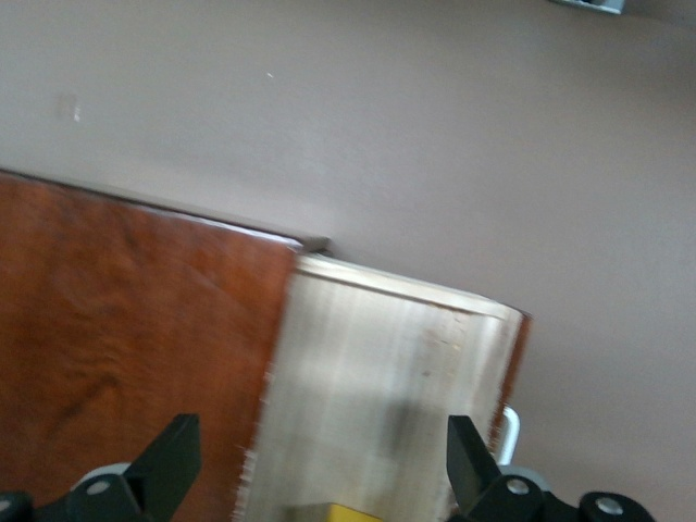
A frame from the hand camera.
Question: What distance is the tray seen at (380, 371) from the camera at (millimetres)?
Answer: 363 mm

Question: L/R offset to the tray seen at (380, 371) from the tips (millimetres)?
Answer: right: 35 mm

